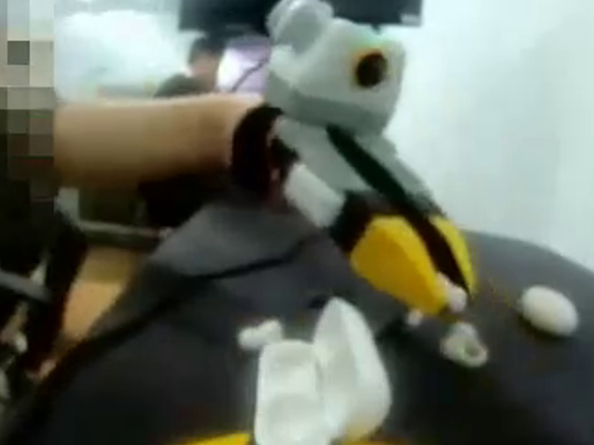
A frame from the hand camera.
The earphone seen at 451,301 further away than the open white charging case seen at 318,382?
Yes

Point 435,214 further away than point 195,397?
Yes

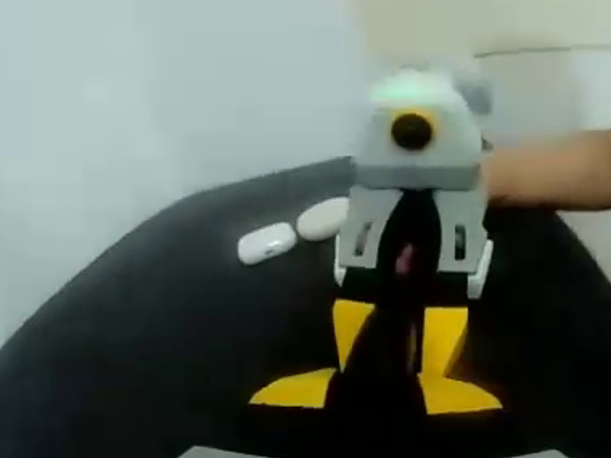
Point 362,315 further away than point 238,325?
No

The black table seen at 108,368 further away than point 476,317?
Yes

